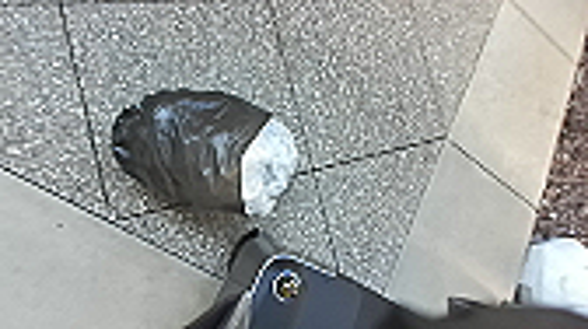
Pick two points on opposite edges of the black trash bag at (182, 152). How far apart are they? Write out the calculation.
Actual size ≈ 25.3 cm
Edge pixels: (170, 200), (199, 91)
Size in pixels = sqrt((199 - 170)^2 + (200 - 91)^2) = 113 px
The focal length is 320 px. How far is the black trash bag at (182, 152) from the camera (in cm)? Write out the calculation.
Depth = focal length * actual size / size in pixels = 320 * 25.3 / 113 = 71.6 cm
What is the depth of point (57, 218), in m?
0.776
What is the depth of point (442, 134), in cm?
130.6
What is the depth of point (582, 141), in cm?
174.2
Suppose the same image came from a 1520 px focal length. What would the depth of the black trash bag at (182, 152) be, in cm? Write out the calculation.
Depth = focal length * actual size / size in pixels = 1520 * 25.3 / 113 = 340.3 cm
